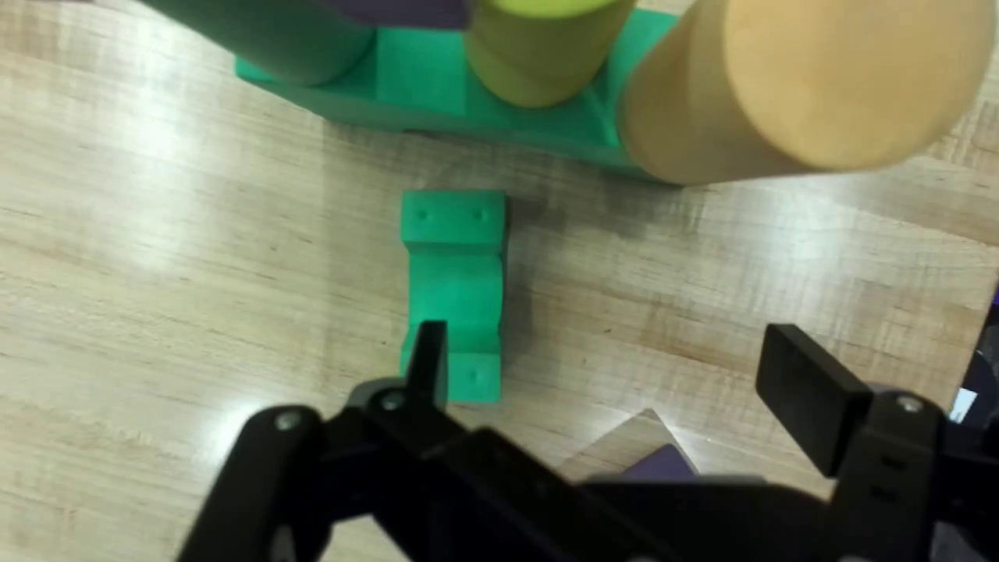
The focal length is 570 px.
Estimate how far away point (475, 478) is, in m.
0.085
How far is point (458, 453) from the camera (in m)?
0.091
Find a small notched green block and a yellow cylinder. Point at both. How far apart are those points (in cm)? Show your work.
Small notched green block: at (453, 219), depth ≈ 20.2 cm
Yellow cylinder: at (539, 41), depth ≈ 9.8 cm
Difference in the image plane ≈ 3.0 cm
Depth difference = 20.2 - 9.8 = 10.4 cm
Total distance = √(difference in the image plane² + depth difference²) = √(3.0² + 10.4²) = 10.8 cm
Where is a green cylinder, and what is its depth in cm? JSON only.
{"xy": [293, 37], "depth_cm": 12.4}
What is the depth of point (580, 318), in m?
0.242
